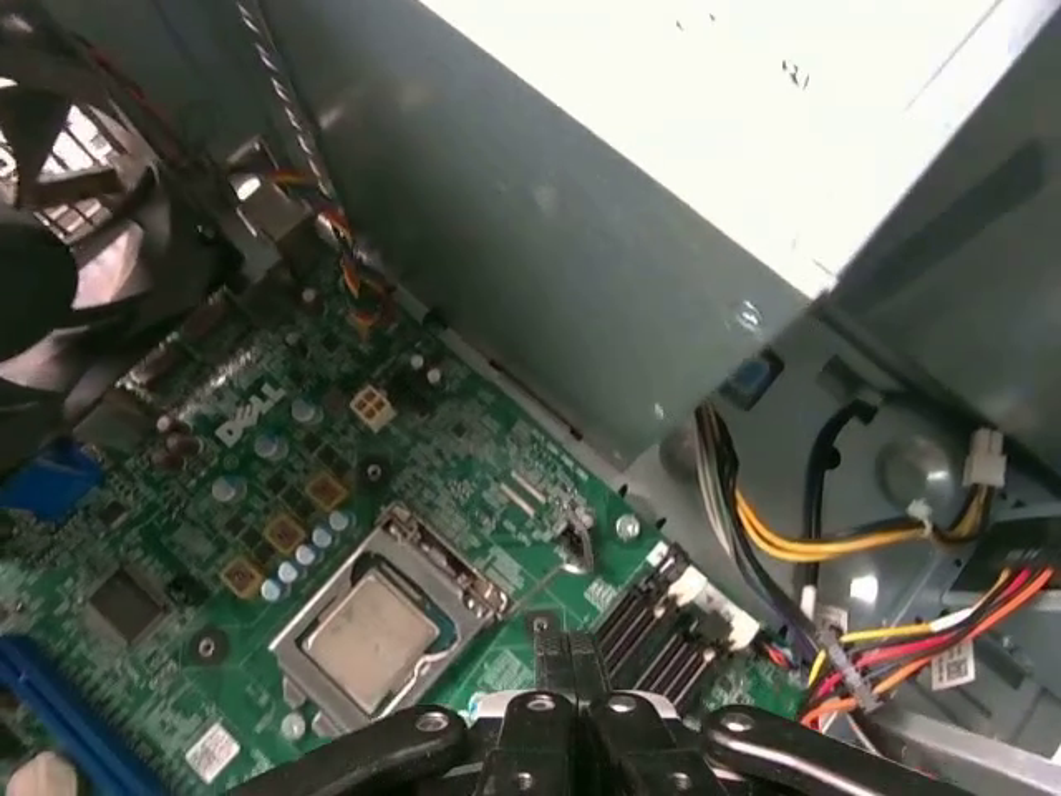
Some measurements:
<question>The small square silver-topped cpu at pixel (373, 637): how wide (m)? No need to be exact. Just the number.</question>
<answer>0.03</answer>
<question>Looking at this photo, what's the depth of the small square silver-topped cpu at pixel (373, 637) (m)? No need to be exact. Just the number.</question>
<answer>0.19</answer>
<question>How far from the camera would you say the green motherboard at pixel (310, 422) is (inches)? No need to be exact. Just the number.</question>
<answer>8</answer>
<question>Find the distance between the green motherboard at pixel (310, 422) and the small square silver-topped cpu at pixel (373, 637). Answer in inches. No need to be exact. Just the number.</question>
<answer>3</answer>
